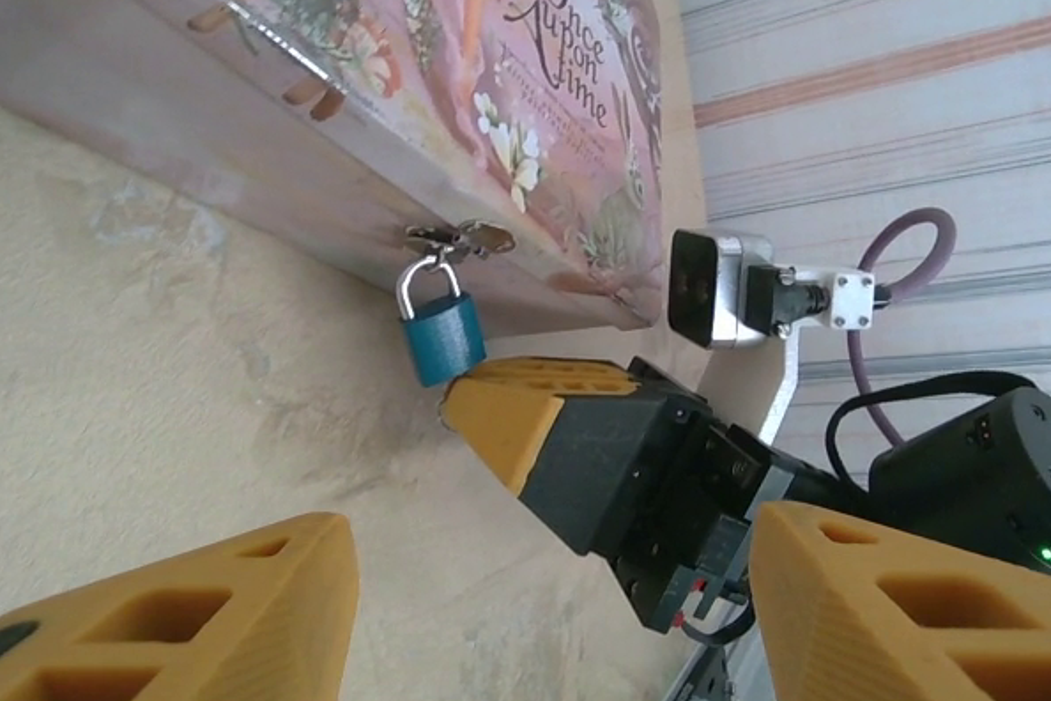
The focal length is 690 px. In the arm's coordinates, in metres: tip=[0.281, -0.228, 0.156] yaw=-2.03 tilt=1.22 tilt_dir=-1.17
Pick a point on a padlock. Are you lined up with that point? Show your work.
Padlock: at (444, 335)
Spot straight below the gripper: (16, 527)
Error right in the image ≈ 0.083 m
Error up in the image ≈ 0.058 m
Image right, in the arm's axes = (cos(yaw), sin(yaw)) = (cos(-2.03), sin(-2.03)) = (-0.443, -0.896)
Image up, in the arm's axes = (-sin(yaw), cos(yaw)) = (0.896, -0.443)
Move = error right × image right + error up × image up = 0.083 × (-0.443, -0.896) + 0.058 × (0.896, -0.443) = (0.015, -0.100) m
Goal = tip + move = (0.281, -0.228) + (0.015, -0.100) = (0.296, -0.328) m
Length of the move = √(0.015² + (-0.100)²) = 0.101 m
Lined up (within 0.02 m)? 0.101 ≥ 0.02, so no
